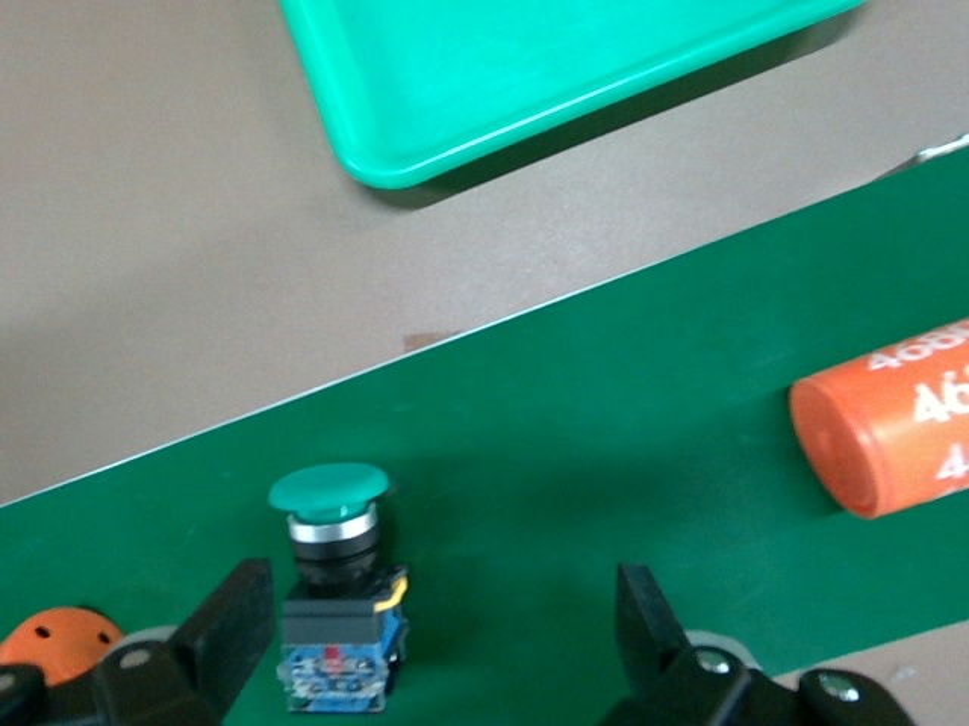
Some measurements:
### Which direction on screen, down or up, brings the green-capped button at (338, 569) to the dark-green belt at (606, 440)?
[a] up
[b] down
[a]

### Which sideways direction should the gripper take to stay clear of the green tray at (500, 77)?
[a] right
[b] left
[b]

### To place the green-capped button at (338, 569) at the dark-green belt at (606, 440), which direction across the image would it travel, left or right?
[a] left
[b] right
[b]

